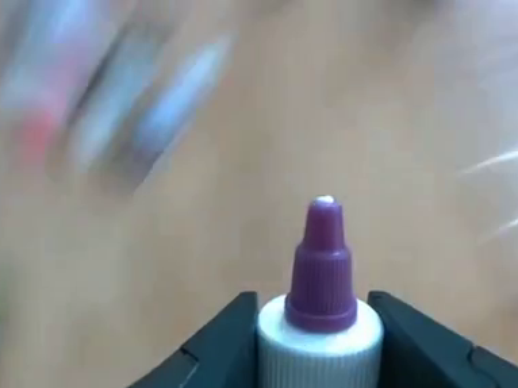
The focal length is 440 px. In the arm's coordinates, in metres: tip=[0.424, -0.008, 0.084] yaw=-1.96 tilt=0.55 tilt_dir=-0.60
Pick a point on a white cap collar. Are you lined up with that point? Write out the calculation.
White cap collar: pixel (321, 344)
Where the gripper would land: (324, 317)
Offset right in the image ≈ -0.007 m
Offset up in the image ≈ -0.005 m
Image right, in the arm's axes = (cos(yaw), sin(yaw)) = (cos(-1.96), sin(-1.96)) = (-0.379, -0.925)
Image up, in the arm's axes = (-sin(yaw), cos(yaw)) = (0.925, -0.379)
Move = offset right × image right + offset up × image up = -0.007 × (-0.379, -0.925) + (-0.005) × (0.925, -0.379) = (-0.002, 0.008) m
New position = tip + move = (0.424, -0.008) + (-0.002, 0.008) = (0.422, 0.000) m
Length of the move = √((-0.002)² + 0.008²) = 0.008 m
Lined up (within 0.02 m)? 0.008 < 0.02, so yes
